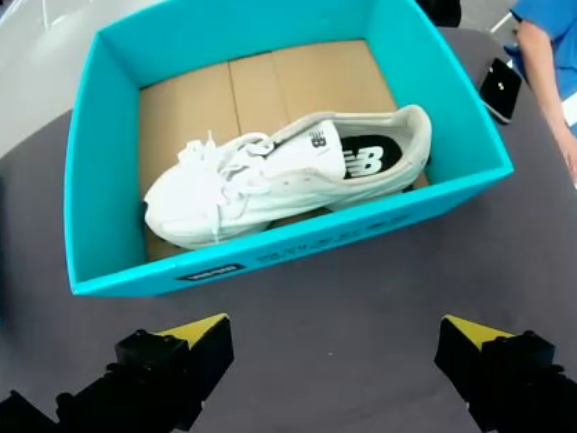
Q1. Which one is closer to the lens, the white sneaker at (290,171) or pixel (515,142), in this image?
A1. white sneaker at (290,171)

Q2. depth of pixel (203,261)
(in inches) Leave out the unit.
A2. 7

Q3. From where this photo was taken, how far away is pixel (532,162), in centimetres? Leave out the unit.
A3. 33

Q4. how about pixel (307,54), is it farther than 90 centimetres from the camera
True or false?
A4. false

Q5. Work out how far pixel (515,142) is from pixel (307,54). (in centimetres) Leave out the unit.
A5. 35

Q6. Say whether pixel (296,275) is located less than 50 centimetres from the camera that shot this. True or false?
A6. true

